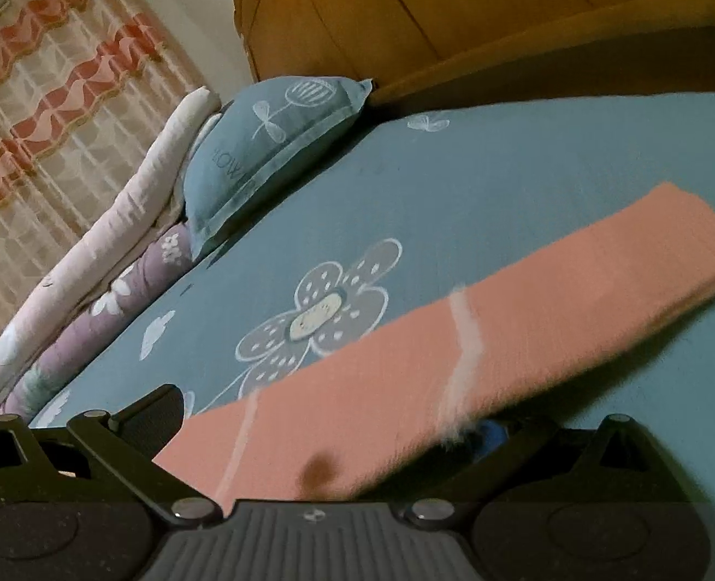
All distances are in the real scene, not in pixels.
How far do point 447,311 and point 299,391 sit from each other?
78 mm

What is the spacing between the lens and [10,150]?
162.2 centimetres

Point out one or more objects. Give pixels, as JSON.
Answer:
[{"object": "outstretched sleeve", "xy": [519, 325]}]

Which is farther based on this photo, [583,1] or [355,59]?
[355,59]

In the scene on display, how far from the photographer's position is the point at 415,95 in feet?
1.742

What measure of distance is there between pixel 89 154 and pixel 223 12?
3.598 ft

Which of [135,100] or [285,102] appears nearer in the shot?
[285,102]

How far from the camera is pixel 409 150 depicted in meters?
0.454

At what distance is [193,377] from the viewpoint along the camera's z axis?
331 millimetres

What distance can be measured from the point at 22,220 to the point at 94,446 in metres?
2.586

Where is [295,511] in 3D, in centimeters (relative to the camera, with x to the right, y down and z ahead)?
(-0.9, 3.5, 5.7)

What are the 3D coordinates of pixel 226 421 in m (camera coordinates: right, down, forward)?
(-0.071, 0.072, 0.206)

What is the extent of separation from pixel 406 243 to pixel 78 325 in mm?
785

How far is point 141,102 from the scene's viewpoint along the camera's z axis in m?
1.878

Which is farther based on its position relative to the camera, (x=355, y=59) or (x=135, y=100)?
(x=135, y=100)

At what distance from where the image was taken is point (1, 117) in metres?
1.539

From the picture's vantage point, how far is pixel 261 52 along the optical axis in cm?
109.4

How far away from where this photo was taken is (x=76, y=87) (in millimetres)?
1699
